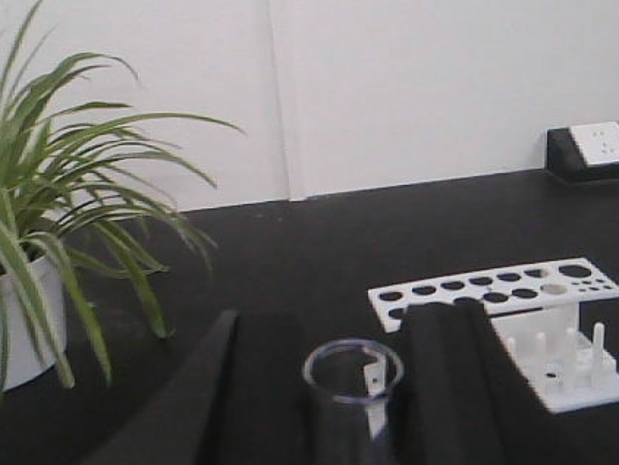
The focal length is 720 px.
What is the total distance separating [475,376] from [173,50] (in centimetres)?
104.1

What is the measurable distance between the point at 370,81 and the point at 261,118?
182 millimetres

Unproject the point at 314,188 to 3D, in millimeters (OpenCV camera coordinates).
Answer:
(9, -72, 1194)

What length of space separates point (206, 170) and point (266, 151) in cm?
9.9

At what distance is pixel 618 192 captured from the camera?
1.10 meters

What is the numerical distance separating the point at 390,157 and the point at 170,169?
355 mm

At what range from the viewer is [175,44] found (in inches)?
42.11

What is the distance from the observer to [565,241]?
96.1 centimetres

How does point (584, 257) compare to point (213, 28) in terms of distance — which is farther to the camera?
point (213, 28)

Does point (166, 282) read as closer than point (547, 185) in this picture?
Yes

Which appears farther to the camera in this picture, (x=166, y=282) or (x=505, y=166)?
(x=505, y=166)

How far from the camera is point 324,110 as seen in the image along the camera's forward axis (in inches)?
44.98

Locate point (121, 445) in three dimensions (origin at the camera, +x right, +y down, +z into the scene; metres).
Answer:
(-0.021, 0.024, 0.085)

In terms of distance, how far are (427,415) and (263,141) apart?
1.07 m

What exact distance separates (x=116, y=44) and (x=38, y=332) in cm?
48.5

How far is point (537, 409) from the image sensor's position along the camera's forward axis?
9.1 cm

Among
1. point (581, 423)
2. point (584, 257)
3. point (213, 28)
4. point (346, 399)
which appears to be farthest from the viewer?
point (213, 28)

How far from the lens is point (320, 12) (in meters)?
1.08

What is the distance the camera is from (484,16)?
3.671 ft

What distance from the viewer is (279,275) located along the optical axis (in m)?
0.94

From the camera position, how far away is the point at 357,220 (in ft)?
3.56

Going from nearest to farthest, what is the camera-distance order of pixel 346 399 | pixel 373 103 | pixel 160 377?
pixel 346 399
pixel 160 377
pixel 373 103

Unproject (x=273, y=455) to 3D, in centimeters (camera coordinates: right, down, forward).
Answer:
(-0.4, 2.6, 8.7)
